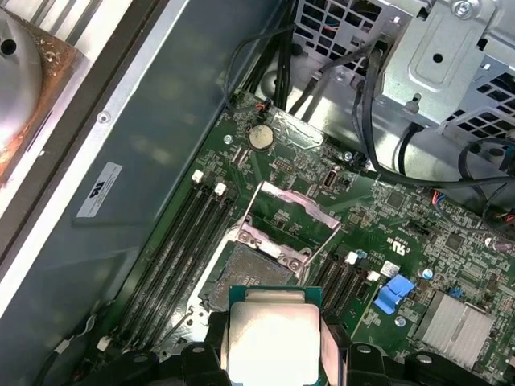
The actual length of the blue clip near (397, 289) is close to 3.1 cm.
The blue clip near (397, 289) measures 1.7 cm across.
